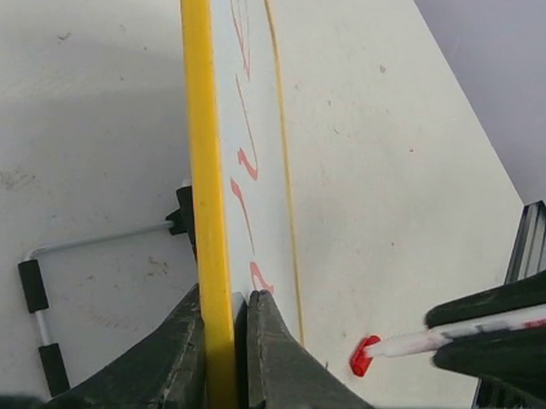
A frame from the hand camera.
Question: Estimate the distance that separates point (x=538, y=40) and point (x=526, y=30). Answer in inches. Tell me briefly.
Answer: Taking depth into account, point (x=538, y=40) and point (x=526, y=30) are 0.9in apart.

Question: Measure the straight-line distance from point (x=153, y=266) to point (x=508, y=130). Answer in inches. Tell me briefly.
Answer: Taking depth into account, point (x=153, y=266) and point (x=508, y=130) are 26.5in apart.

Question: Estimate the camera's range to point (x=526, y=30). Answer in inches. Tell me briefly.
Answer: The distance from the camera to point (x=526, y=30) is 29.9in.

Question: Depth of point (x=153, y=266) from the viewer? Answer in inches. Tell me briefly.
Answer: Point (x=153, y=266) sits 13.5in from the camera.

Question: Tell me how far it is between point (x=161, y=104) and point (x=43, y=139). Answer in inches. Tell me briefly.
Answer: The straight-line distance between point (x=161, y=104) and point (x=43, y=139) is 3.8in.

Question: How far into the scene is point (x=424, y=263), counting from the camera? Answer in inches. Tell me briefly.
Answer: The camera is separated from point (x=424, y=263) by 23.2in.

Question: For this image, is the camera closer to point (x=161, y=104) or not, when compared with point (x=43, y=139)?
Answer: no

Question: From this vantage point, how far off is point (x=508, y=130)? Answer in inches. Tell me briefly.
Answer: Point (x=508, y=130) lies at roughly 33.3in from the camera.

